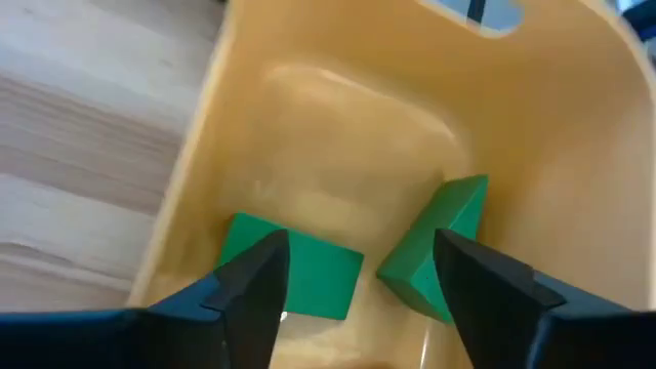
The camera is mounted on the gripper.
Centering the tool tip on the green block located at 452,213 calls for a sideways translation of 40 mm to the right.
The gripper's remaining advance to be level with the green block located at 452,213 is 34 mm.
